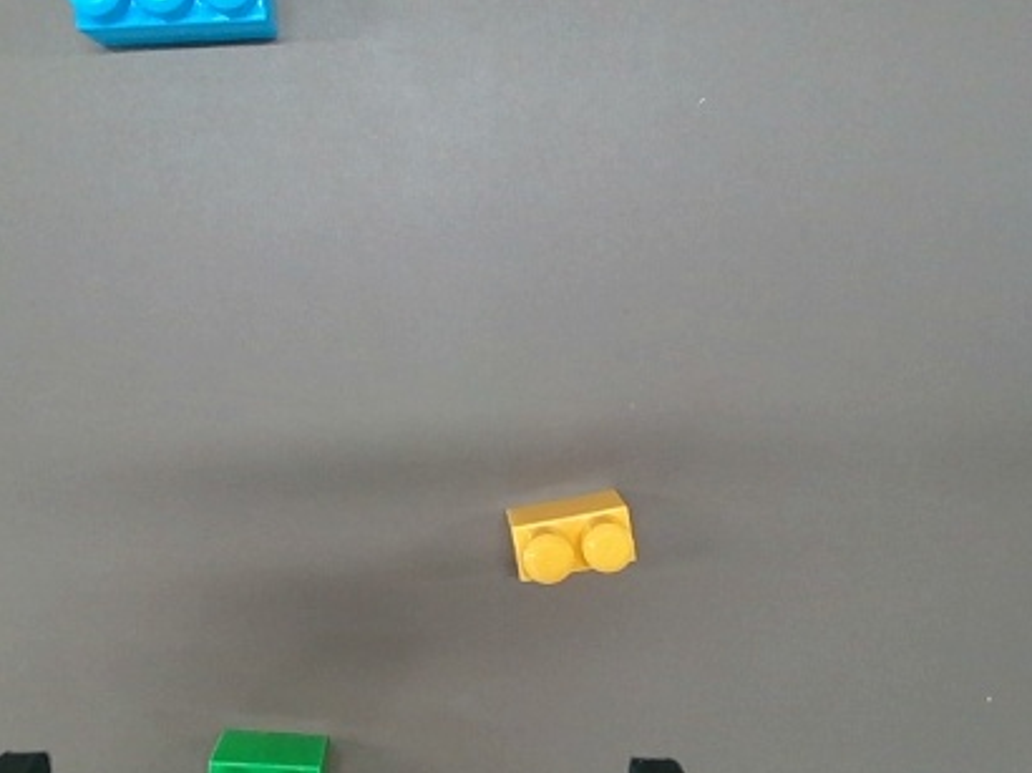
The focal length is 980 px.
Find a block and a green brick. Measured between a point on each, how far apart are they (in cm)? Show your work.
Block: at (567, 537), depth ≈ 51.0 cm
Green brick: at (260, 771), depth ≈ 54.1 cm
Offset in the image plane ≈ 21.3 cm
Depth offset = 54.1 - 51.0 = 3.1 cm
Distance = √(offset in the image plane² + depth offset²) = √(21.3² + 3.1²) = 21.5 cm
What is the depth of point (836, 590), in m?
0.558
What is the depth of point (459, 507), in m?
0.552
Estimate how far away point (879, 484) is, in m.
0.547
